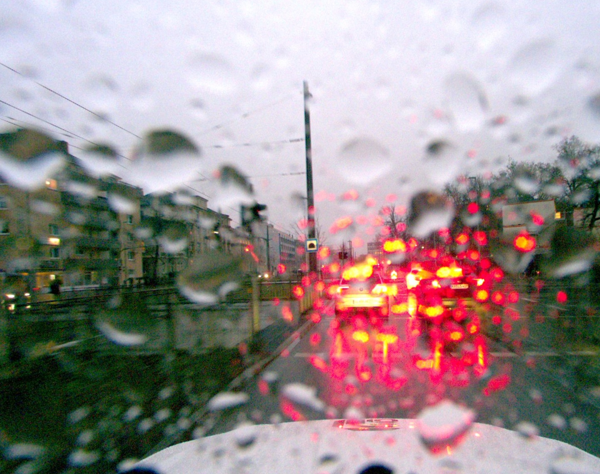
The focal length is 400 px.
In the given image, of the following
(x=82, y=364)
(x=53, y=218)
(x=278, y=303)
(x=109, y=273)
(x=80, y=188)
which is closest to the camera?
(x=82, y=364)

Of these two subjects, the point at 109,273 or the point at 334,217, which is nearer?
the point at 334,217

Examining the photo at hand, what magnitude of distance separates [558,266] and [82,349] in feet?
114

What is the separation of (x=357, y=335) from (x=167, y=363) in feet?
21.1

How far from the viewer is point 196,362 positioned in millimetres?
6501

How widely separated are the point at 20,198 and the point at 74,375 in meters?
52.2

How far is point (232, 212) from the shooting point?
9.77 metres

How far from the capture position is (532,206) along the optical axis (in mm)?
46336

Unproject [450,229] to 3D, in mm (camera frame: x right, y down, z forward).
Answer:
(4280, -225, 10864)

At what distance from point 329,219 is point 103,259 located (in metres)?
51.2

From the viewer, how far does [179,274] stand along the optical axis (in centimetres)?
7608

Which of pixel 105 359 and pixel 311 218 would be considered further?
pixel 311 218

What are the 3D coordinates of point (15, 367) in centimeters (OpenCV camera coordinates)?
(-453, 213, 719)

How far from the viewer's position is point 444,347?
10.5 metres

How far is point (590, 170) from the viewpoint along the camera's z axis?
27012 mm

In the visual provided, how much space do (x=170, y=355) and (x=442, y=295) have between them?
7.20m

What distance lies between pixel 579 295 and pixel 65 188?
58688 millimetres

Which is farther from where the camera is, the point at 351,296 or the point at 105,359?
the point at 351,296

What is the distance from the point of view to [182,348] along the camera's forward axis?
24.5 ft

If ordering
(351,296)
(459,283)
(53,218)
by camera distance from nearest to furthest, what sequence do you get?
(459,283) < (351,296) < (53,218)

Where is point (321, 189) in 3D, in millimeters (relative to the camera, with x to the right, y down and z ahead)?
(1096, -2058, 18083)

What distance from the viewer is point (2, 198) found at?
5083cm

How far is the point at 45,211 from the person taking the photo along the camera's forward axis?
5245 cm
